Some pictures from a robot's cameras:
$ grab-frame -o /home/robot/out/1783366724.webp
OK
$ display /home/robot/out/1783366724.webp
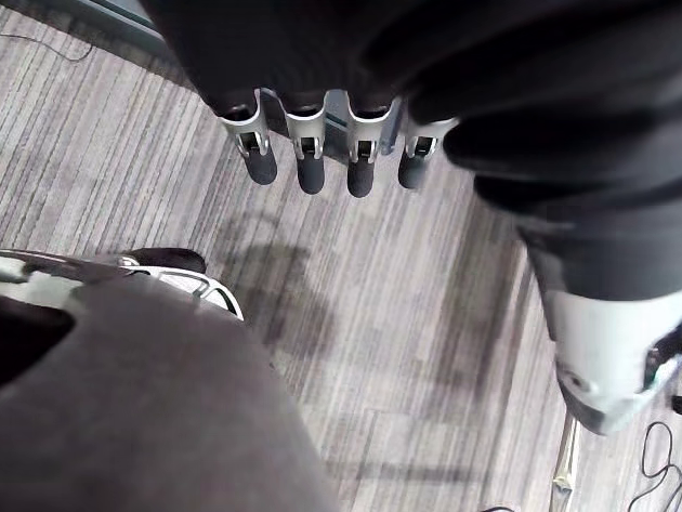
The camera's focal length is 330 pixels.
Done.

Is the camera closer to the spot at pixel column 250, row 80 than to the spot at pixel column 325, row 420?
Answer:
Yes.
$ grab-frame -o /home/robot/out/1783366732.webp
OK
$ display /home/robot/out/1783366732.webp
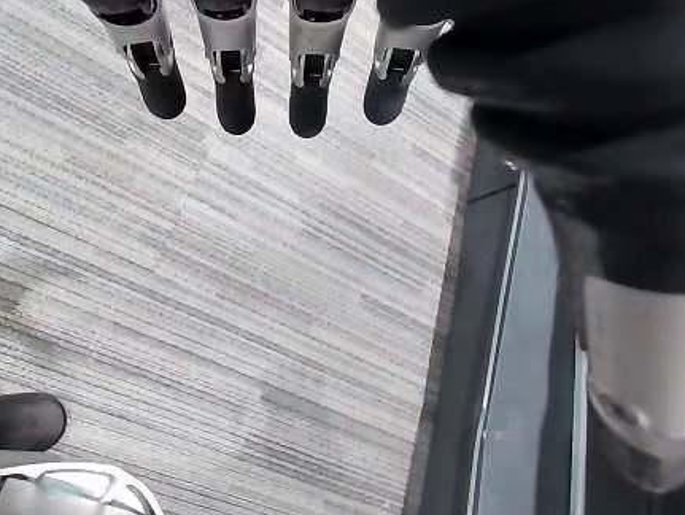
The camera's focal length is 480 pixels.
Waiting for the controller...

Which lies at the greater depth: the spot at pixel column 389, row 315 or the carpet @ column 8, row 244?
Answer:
The spot at pixel column 389, row 315.
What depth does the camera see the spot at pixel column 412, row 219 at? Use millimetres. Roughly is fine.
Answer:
810 mm.
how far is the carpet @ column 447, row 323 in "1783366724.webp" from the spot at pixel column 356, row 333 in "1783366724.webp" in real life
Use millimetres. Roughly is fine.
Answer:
209 mm.
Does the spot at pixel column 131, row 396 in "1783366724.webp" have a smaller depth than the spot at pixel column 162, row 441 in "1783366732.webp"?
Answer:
Yes.
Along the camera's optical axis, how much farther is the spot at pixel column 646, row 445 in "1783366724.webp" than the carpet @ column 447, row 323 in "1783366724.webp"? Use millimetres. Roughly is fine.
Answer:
197 mm.
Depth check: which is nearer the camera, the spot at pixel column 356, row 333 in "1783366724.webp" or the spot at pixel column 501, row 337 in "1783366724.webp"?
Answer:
The spot at pixel column 356, row 333 in "1783366724.webp".
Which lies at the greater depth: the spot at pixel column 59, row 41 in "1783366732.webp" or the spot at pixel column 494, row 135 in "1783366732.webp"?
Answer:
The spot at pixel column 59, row 41 in "1783366732.webp".
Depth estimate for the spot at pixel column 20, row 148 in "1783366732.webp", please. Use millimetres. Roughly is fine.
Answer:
513 mm.
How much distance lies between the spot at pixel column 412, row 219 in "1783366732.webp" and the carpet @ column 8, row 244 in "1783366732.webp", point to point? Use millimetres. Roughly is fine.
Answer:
576 mm.
